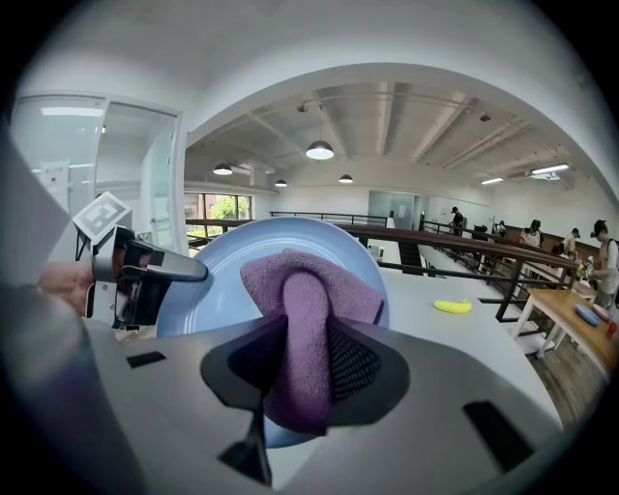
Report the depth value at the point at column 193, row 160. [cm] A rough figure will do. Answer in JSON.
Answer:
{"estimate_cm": 372}
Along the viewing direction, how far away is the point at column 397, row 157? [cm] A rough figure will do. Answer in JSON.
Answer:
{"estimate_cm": 511}
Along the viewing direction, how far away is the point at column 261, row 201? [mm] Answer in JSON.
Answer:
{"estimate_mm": 7375}
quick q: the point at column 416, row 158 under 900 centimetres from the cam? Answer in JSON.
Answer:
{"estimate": true}
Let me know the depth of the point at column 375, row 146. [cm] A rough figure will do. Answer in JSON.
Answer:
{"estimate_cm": 470}
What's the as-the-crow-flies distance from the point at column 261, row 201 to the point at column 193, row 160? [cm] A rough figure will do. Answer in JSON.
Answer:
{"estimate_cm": 393}
